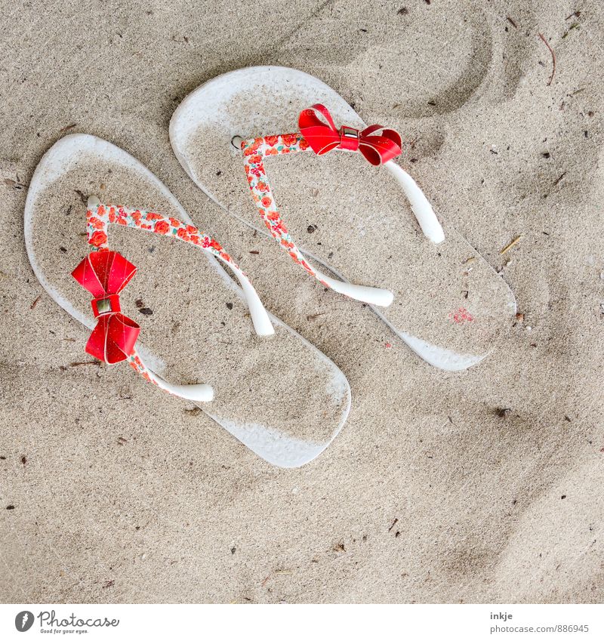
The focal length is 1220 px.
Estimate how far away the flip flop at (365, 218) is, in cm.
74.5
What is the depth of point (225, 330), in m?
0.74
